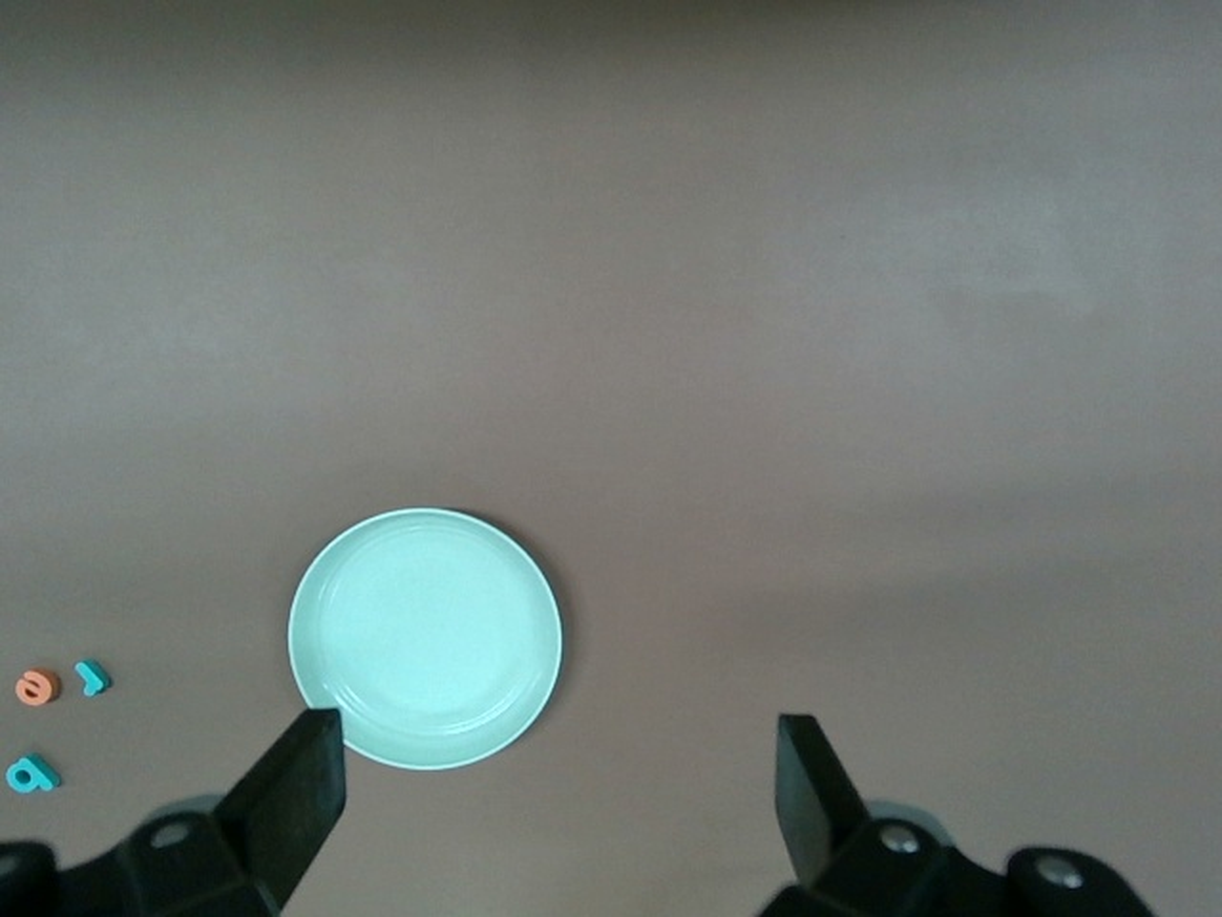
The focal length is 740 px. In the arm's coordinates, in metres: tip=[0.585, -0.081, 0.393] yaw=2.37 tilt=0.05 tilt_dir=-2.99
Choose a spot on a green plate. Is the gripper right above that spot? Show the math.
Green plate: at (424, 639)
Where the gripper would land: (582, 499)
Gap right in the image ~ -0.122 m
Gap up in the image ~ -0.104 m
Image right, in the arm's axes = (cos(yaw), sin(yaw)) = (cos(2.37), sin(2.37)) = (-0.717, 0.697)
Image up, in the arm's axes = (-sin(yaw), cos(yaw)) = (-0.697, -0.717)
Move = gap right * image right + gap up * image up = -0.122 * (-0.717, 0.697) + (-0.104) * (-0.697, -0.717) = (0.160, -0.010) m
Goal = tip + move = (0.585, -0.081) + (0.160, -0.010) = (0.745, -0.091) m
Length of the move = sqrt(0.160**2 + (-0.010)**2) = 0.160 m
Lined up (within 0.02 m)? 0.160 >= 0.02, so no
